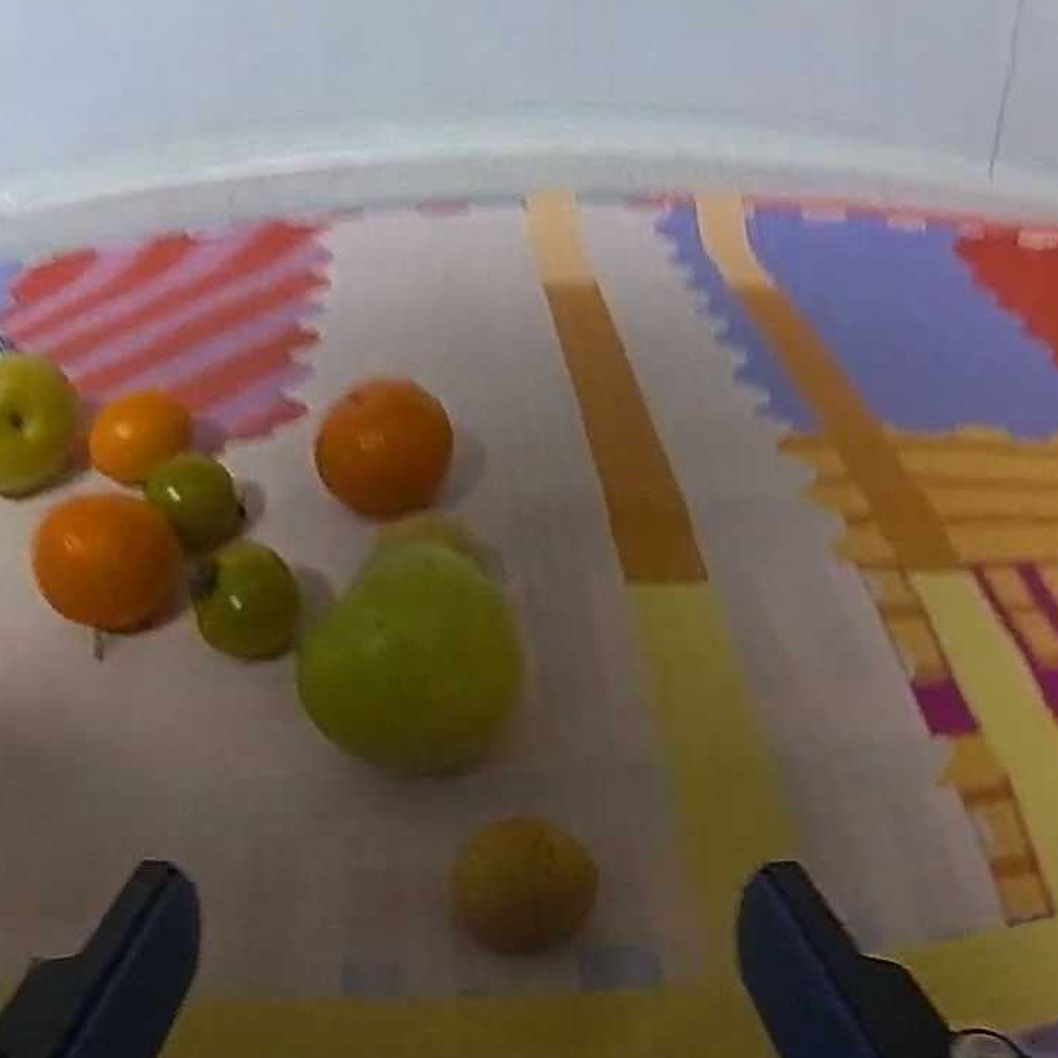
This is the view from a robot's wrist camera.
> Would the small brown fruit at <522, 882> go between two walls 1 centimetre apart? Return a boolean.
False
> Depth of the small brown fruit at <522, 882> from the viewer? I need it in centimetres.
The depth is 16.2 centimetres.
